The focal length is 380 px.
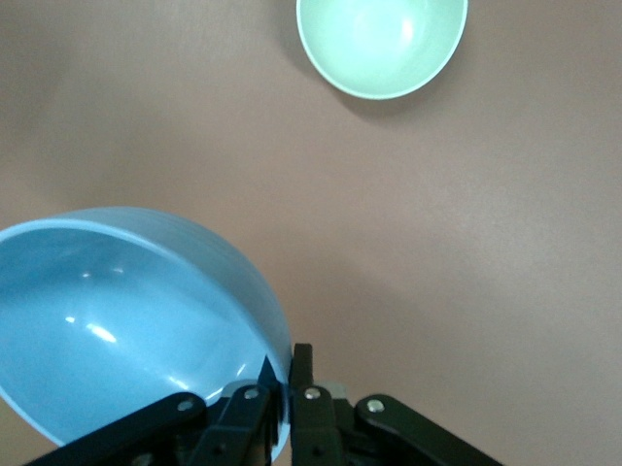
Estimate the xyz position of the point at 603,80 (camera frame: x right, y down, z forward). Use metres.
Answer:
(0.276, -0.150, 0.357)

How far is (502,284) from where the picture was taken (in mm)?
415

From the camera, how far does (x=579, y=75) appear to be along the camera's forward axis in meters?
0.356

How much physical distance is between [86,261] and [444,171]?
0.329 meters

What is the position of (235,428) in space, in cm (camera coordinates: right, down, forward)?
(-2.0, 4.8, 9.4)

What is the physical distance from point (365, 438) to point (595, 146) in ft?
1.329

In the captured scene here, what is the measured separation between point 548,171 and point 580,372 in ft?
0.815

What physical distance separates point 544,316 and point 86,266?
0.453 meters

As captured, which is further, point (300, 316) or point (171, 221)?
point (300, 316)

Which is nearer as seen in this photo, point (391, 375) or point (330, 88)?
point (330, 88)

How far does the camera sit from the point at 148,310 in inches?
7.12

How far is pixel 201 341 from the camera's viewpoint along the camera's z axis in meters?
0.188

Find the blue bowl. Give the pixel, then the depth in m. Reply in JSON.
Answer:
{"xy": [127, 311], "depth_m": 0.178}

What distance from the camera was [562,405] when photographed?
0.456 metres

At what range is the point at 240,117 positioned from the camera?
0.372m

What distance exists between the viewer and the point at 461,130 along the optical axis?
1.220 ft

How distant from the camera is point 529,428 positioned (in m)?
0.466

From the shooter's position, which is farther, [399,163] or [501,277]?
[501,277]
